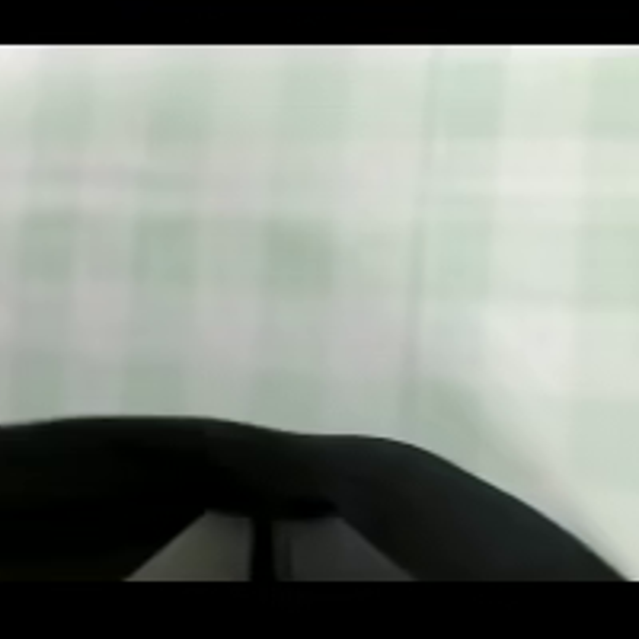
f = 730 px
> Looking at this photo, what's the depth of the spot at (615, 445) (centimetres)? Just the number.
33.9
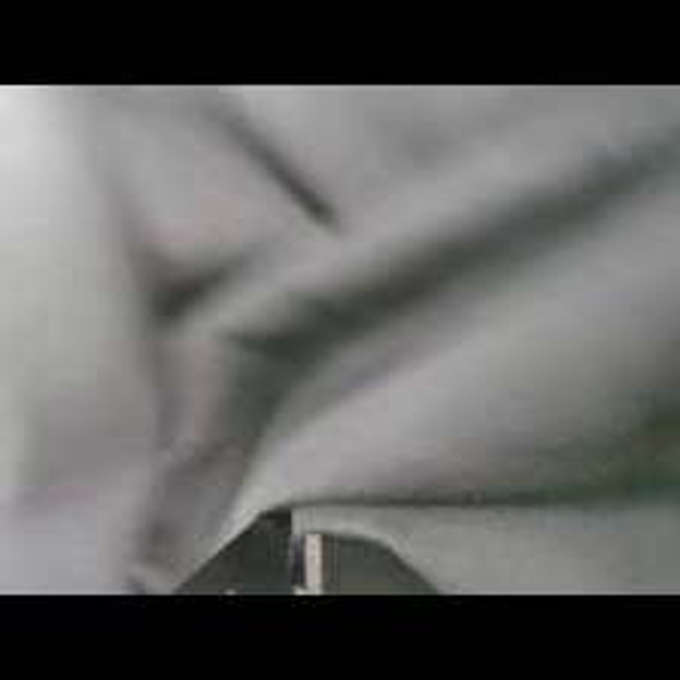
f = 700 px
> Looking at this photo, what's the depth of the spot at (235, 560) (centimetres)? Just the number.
14.5
